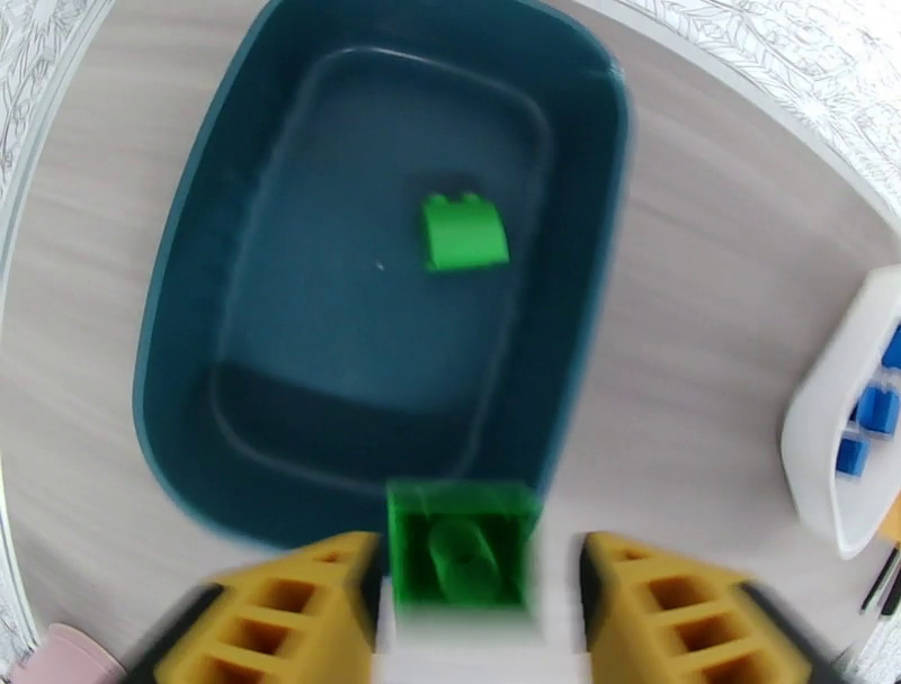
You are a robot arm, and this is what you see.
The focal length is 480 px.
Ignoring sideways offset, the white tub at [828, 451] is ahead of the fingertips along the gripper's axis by one hundred one millimetres.
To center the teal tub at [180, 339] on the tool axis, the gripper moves one hundred eighteen millimetres to the left and six millimetres up.
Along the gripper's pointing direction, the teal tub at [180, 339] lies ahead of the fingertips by eighty-eight millimetres.
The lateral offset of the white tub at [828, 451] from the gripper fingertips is two hundred twenty-four millimetres to the right.
